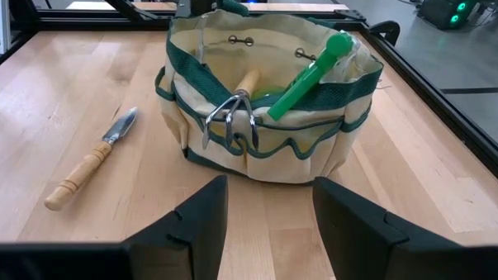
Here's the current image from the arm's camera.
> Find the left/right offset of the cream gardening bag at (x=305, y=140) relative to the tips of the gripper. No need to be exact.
4 centimeters right to line up with the cream gardening bag at (x=305, y=140).
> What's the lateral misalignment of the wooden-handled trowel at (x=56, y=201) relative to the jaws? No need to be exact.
I'd say 20 centimeters left.
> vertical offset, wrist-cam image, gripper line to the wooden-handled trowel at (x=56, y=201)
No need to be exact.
It's 8 centimeters down.
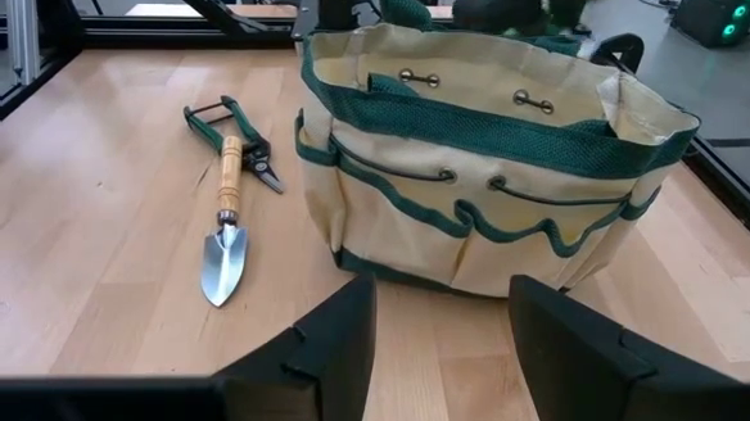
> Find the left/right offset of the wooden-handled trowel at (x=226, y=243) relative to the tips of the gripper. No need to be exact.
15 centimeters left to line up with the wooden-handled trowel at (x=226, y=243).
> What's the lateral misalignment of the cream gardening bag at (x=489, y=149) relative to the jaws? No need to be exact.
I'd say 3 centimeters right.
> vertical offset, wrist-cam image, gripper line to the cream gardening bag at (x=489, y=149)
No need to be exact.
It's 2 centimeters up.
